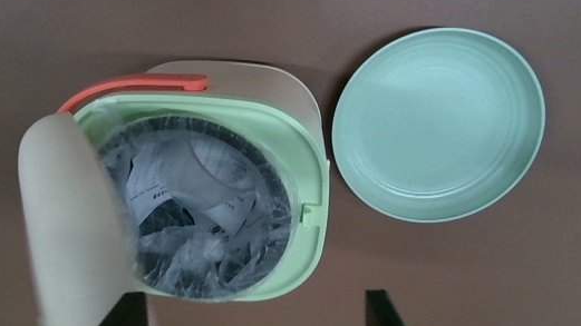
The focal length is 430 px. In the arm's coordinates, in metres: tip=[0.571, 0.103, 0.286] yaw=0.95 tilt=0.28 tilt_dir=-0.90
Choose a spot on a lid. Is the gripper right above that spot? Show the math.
Lid: pixel (71, 233)
Spot straight below the gripper: (287, 150)
Error right in the picture ~ -0.099 m
Error up in the picture ~ -0.009 m
Picture right, in the arm's axes = (cos(yaw), sin(yaw)) = (cos(0.95), sin(0.95)) = (0.582, 0.813)
Picture up, in the arm's axes = (-sin(yaw), cos(yaw)) = (-0.813, 0.582)
Move = error right * picture right + error up * picture up = -0.099 * (0.582, 0.813) + (-0.009) * (-0.813, 0.582) = (-0.050, -0.086) m
New position = tip + move = (0.571, 0.103) + (-0.050, -0.086) = (0.521, 0.017) m
Length of the move = sqrt((-0.050)**2 + (-0.086)**2) = 0.099 m
Lined up (within 0.02 m)? 0.099 >= 0.02, so no
